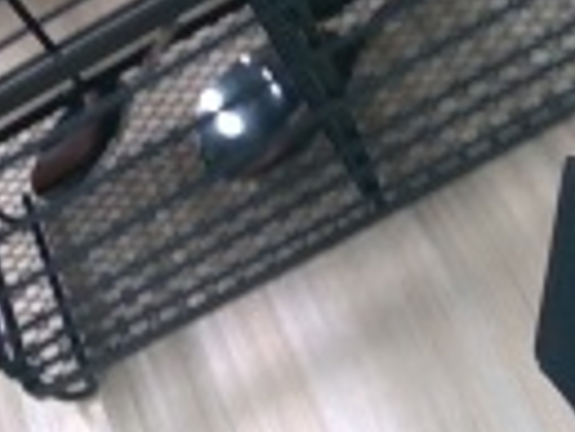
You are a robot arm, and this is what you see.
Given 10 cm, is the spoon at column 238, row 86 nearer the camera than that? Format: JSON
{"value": false}
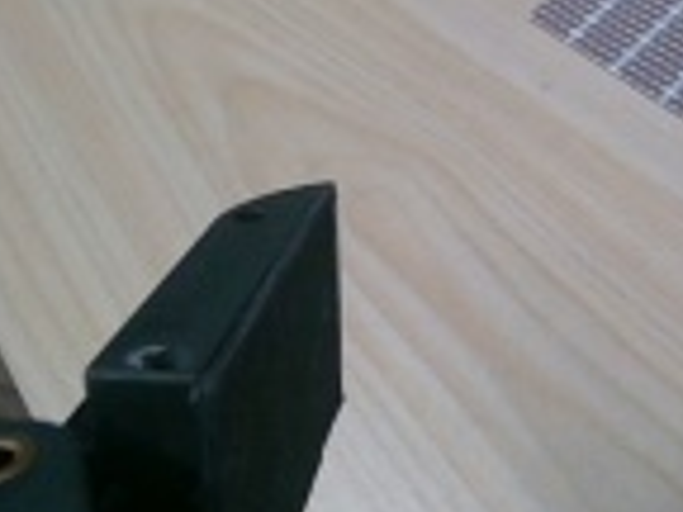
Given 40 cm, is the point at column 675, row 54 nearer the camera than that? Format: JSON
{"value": true}
